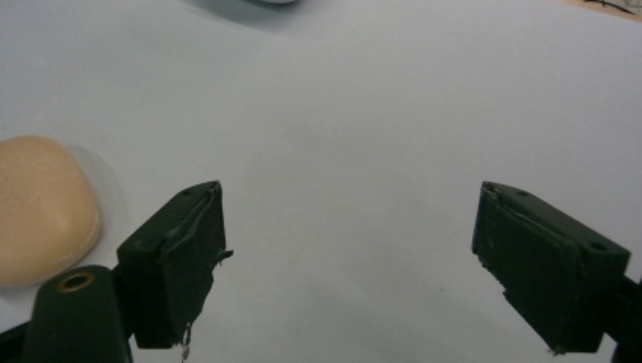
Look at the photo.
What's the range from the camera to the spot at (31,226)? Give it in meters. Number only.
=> 0.154
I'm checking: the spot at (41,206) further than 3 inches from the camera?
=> Yes
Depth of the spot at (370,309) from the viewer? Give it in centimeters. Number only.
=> 15.9
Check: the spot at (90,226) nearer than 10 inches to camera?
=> Yes
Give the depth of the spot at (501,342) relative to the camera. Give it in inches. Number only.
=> 6.0
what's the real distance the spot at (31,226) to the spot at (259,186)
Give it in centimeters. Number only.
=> 11.0
